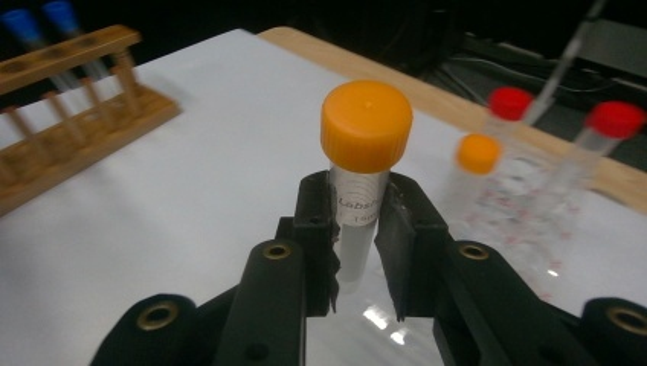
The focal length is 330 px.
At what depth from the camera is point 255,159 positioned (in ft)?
1.096

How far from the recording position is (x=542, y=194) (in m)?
0.216

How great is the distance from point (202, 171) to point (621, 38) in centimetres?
161.6

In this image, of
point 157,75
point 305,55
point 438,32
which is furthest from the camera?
point 438,32

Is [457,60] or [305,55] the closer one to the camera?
[305,55]

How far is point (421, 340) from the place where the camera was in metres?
0.213

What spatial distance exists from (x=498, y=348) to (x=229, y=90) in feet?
1.392

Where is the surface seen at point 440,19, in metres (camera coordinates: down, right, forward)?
(-0.733, 0.526, 1.480)

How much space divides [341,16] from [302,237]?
5.184 ft

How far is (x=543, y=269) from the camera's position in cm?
17.7

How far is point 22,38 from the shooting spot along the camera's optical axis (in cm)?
27.8

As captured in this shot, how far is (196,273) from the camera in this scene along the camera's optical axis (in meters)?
0.248

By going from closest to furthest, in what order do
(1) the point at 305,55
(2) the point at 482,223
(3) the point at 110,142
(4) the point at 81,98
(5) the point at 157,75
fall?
(2) the point at 482,223 < (3) the point at 110,142 < (4) the point at 81,98 < (5) the point at 157,75 < (1) the point at 305,55

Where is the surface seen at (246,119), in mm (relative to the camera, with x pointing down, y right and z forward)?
(-72, -87, 379)

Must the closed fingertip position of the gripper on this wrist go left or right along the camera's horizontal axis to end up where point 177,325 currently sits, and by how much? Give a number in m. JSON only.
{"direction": "left", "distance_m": 0.033}

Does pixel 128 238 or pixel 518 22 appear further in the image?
pixel 518 22

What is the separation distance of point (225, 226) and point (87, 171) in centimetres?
15.8

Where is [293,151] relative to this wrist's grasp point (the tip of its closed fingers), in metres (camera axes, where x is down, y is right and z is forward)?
(-0.038, -0.039, 0.231)

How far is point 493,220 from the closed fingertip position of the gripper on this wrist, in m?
0.130

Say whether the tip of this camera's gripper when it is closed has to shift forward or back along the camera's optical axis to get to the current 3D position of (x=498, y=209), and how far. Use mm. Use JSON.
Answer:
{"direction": "forward", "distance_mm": 94}

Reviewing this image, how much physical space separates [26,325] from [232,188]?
0.553 ft

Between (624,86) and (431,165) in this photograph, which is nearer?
(431,165)

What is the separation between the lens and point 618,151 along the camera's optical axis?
1.306 m

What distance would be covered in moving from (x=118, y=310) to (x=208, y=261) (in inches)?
2.59

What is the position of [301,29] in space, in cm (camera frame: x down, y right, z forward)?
(-69.7, -9.8, 151.1)

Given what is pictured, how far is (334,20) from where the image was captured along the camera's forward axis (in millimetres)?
1483

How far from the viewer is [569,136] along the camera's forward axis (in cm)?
136.7
